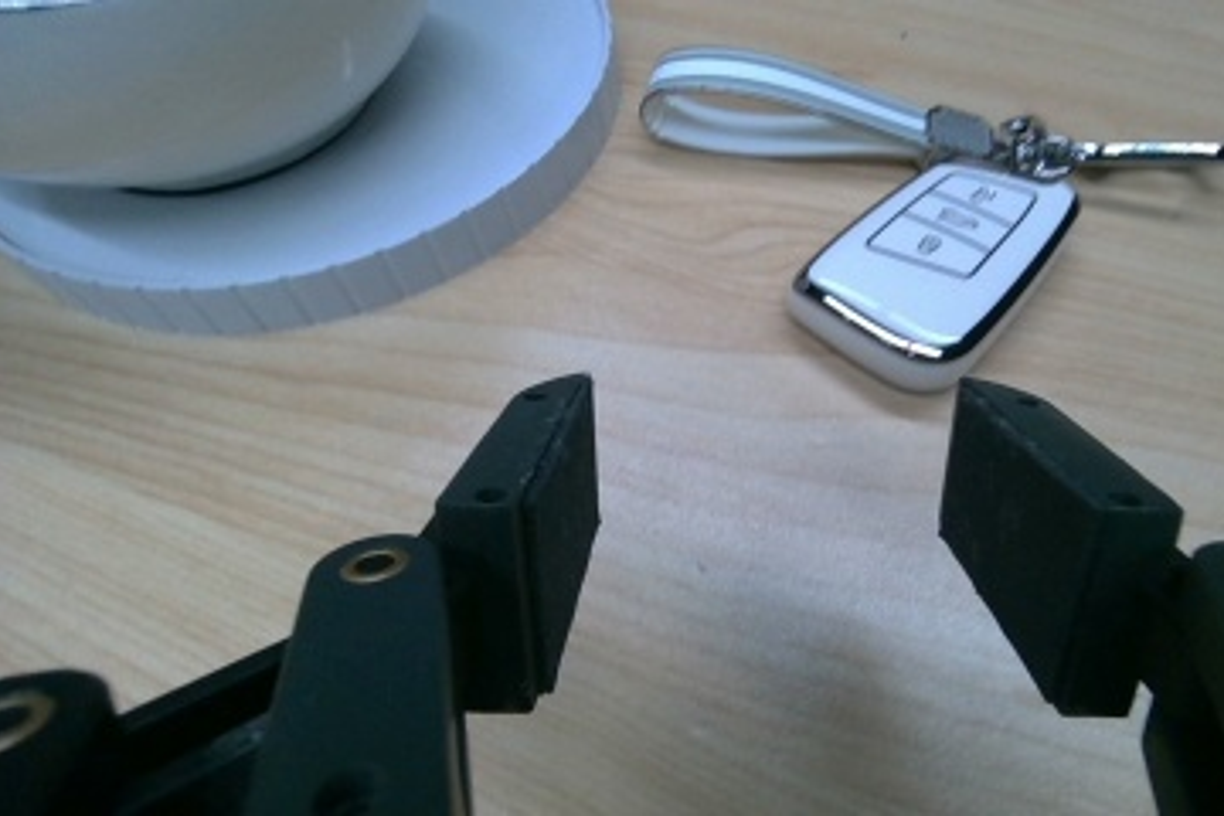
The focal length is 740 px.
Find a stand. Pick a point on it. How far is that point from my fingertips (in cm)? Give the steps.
Where the fingertips would meet: at (771, 450), depth ≈ 11.2 cm
Stand: at (416, 168), depth ≈ 17.2 cm
Forward = object depth - fingertip depth = 17.2 - 11.2 = 6.0 cm
Right of the fingertips ≈ -7.8 cm
Down from the fingertips ≈ -6.3 cm
Distance = √(forward² + right² + down²) = √(6.0² + (-7.8)² + (-6.3)²) = 11.7 cm
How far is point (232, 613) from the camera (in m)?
0.132
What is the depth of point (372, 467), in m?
0.147
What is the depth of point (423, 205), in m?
0.165
